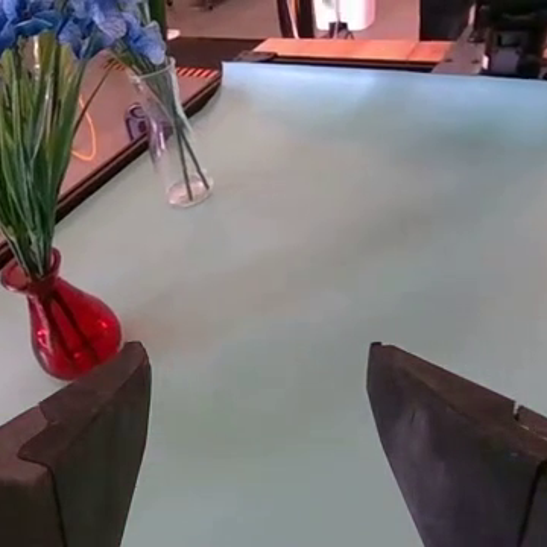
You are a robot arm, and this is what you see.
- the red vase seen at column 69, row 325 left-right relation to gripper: Left
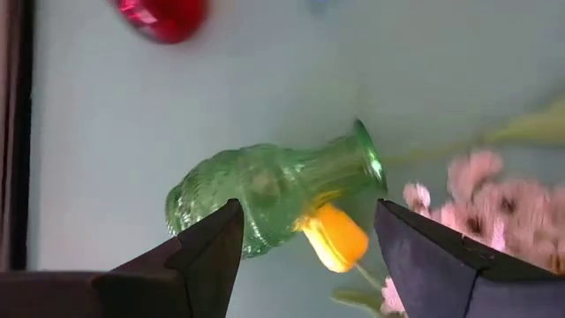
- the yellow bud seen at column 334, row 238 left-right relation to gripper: Right
